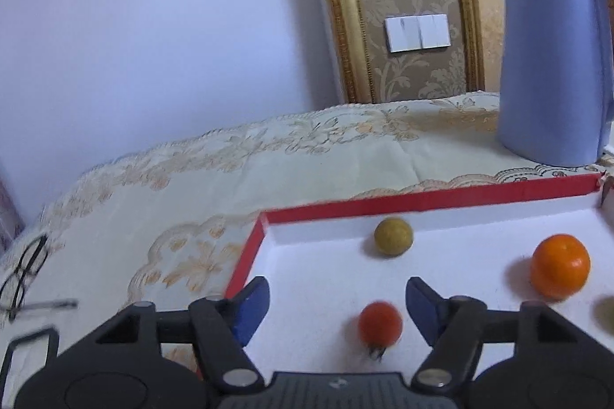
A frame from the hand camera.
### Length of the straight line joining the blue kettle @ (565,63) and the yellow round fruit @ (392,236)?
around 0.258m

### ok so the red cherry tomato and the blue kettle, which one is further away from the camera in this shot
the blue kettle

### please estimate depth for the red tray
around 0.252m

